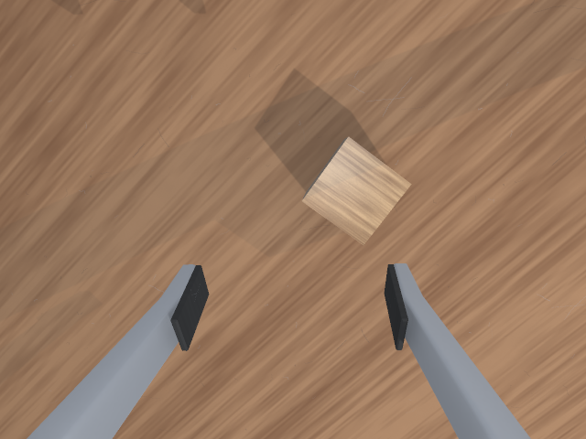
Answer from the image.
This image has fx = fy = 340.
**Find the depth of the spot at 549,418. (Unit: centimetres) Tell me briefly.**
27.6cm.

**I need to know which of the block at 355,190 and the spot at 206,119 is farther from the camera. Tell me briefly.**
I'd go with the spot at 206,119.

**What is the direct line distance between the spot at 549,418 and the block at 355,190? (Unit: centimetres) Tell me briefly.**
I get 27.3cm.

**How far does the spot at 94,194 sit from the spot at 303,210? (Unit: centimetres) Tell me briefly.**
Looks like 16.0cm.

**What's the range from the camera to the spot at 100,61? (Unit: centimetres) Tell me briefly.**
25.3cm.

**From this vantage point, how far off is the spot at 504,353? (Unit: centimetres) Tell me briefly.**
It's about 26.8cm away.

